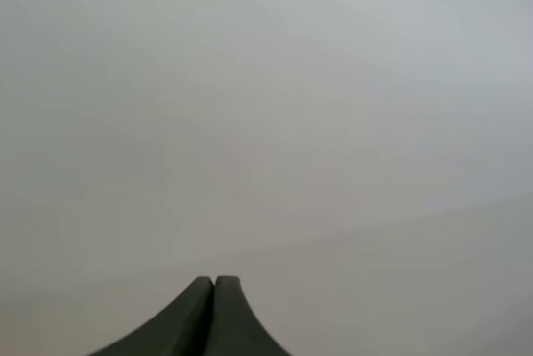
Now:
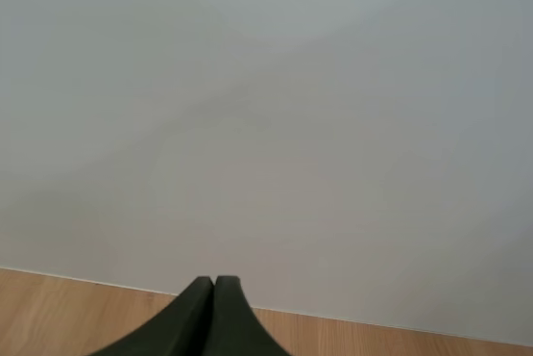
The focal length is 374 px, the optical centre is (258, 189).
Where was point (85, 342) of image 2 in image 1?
out of view
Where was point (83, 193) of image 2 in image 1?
[24, 316]
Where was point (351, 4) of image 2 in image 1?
[267, 239]
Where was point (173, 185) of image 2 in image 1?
[107, 326]
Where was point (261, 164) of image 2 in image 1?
hidden
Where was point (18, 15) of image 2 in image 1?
[31, 185]
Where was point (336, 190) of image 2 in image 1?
out of view
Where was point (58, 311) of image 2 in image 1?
out of view
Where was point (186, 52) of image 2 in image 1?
[148, 238]
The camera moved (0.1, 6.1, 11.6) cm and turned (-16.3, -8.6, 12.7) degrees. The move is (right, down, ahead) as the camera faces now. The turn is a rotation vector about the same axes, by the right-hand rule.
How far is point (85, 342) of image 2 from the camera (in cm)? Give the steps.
Match in image 1: out of view, so can't triangulate
Depth ≈ 41.0 cm
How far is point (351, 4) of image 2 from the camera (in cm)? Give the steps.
Match in image 1: (267, 239)
Lens distortion: small
With the camera's turn undone = (267, 239) rotated by (16.3, 8.6, -12.7) degrees = (323, 123)
Shift in y = 123 − 4 = 119 px
Pixels from centre = 123 − 189 = -66 px
Depth = (focal length × move down − pixels from centre × move ahead) ÷ shift = (374 × 6.1 − (-66) × 11.6) ÷ 119 = (2281.4 − (-765.6)) ÷ 119 = 3047 ÷ 119 = 25.6 cm
